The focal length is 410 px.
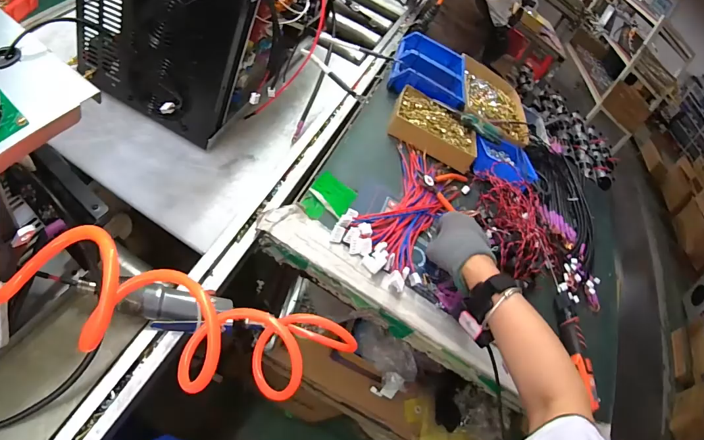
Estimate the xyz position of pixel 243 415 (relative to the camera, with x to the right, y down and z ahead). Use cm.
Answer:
(-26.7, 53.3, 97.9)

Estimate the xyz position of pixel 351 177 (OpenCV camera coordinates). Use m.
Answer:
(0.000, -0.066, 0.628)

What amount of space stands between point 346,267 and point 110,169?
350mm

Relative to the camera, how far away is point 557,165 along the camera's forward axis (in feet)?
3.207

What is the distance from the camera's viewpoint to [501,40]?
1249 mm

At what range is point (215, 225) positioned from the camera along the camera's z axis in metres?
0.506

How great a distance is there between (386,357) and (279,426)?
1.444ft

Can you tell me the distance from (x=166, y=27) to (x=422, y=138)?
0.478 m

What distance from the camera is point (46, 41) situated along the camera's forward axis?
0.540 m

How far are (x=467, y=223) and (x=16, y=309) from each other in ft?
1.789

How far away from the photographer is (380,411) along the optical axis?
2.785 feet

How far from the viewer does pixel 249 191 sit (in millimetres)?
559

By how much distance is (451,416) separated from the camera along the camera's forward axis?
857 mm

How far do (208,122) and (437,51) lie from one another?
66.2cm

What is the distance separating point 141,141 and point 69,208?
20.3 cm

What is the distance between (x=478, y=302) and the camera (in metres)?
0.464

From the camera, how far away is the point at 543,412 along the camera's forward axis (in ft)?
1.100

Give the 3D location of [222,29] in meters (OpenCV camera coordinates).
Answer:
(-0.136, -0.218, 0.408)
